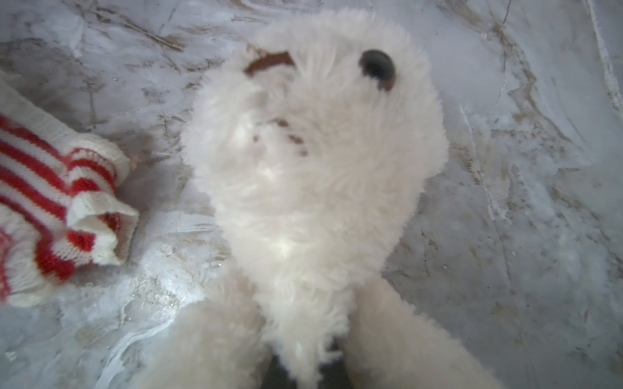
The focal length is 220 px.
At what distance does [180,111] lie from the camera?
6.55 inches

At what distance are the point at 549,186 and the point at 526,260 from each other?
0.058 m

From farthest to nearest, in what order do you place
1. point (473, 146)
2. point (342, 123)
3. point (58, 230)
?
point (473, 146) → point (58, 230) → point (342, 123)

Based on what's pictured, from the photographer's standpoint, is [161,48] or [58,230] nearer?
[58,230]

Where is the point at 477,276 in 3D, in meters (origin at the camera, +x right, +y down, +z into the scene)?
(0.122, 0.056, 0.156)

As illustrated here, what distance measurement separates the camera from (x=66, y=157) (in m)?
0.135

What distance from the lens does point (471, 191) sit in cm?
16.5

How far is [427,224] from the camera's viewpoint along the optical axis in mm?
160

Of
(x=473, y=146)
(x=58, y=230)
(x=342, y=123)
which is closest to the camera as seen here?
(x=342, y=123)

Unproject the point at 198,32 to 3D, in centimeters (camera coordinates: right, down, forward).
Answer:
(-8.7, -12.0, 17.7)

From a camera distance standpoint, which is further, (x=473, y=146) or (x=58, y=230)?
(x=473, y=146)

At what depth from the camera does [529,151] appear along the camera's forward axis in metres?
0.172

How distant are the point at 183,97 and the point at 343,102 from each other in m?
0.155

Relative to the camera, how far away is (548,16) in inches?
7.58

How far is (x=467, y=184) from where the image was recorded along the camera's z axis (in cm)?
16.6

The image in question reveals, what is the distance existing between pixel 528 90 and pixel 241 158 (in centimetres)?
24.5

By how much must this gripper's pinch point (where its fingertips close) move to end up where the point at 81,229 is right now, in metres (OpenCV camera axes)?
(-0.117, -0.032, 0.021)

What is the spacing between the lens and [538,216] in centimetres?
16.5

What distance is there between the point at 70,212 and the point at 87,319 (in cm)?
7.8

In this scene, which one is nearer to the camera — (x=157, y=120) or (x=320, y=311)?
(x=320, y=311)

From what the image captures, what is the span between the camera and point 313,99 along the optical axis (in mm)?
59

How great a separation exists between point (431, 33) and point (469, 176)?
117 millimetres

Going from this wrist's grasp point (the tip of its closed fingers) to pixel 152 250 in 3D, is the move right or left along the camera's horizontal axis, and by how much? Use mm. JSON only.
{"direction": "left", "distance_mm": 105}

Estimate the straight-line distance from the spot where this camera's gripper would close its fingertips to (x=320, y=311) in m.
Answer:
0.038

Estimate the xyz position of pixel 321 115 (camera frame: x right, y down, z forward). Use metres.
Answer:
(0.004, -0.019, 0.059)

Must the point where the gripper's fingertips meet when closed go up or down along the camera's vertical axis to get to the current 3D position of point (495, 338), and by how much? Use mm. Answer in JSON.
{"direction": "down", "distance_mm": 44}
